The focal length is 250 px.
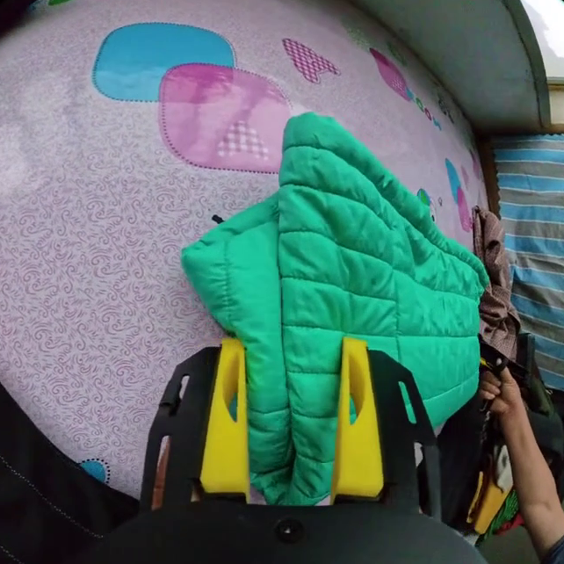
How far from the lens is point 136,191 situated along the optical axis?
136 mm

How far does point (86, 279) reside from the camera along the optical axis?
0.116 metres

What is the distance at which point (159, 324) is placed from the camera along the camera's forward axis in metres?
0.139

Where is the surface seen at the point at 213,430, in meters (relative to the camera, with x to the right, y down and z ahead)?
(-0.023, 0.046, 0.067)

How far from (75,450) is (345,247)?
20.9 cm

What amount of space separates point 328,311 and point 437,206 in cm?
40.1

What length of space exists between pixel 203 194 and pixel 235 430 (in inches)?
5.74

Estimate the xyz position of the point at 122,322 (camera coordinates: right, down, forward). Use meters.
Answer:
(-0.094, 0.019, 0.126)

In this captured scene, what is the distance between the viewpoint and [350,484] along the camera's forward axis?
50 mm

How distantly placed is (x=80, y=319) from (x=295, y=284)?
0.403ft

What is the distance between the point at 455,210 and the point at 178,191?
0.559m

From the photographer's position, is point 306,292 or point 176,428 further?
point 306,292

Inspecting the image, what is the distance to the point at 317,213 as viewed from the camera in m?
0.134

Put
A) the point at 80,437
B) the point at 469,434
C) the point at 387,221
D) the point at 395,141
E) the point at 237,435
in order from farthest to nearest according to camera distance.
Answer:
1. the point at 469,434
2. the point at 395,141
3. the point at 387,221
4. the point at 80,437
5. the point at 237,435

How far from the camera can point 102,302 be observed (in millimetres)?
121

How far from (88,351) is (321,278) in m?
0.138

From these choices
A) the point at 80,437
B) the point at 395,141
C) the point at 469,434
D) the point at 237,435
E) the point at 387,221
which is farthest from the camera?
the point at 469,434

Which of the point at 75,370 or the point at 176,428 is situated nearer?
the point at 176,428

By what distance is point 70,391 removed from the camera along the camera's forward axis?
102 millimetres

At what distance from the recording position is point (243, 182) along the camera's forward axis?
0.178 meters

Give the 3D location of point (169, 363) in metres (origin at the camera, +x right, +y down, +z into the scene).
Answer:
(-0.071, 0.048, 0.140)

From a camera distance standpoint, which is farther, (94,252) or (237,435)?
(94,252)

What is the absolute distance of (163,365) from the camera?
137 mm
